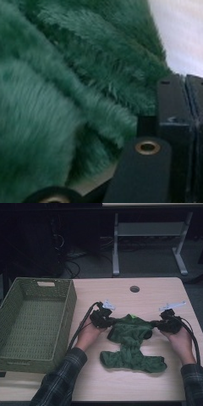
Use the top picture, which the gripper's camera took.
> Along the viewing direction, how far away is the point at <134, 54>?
10.3 cm.
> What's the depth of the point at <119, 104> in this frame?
10.6 cm.
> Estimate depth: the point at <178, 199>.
7.6 cm.
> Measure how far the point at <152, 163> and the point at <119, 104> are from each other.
4.4 cm.
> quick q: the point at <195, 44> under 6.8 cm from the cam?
Nope.
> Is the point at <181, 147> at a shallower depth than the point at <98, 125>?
Yep.
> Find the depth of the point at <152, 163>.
6.4 cm.
